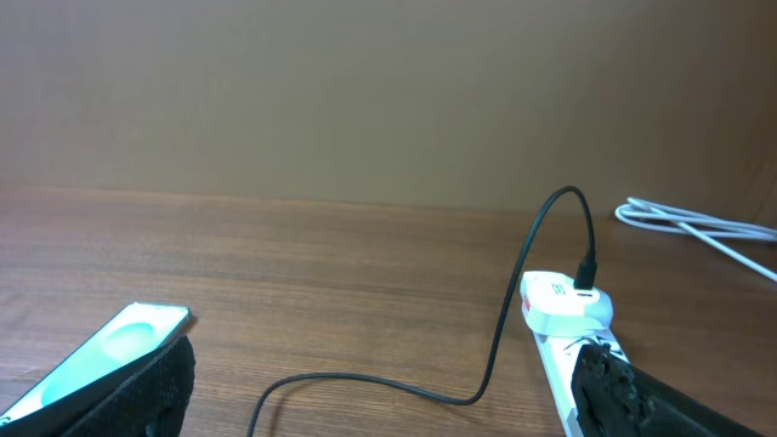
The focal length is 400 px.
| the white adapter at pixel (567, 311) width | 72 millimetres. |
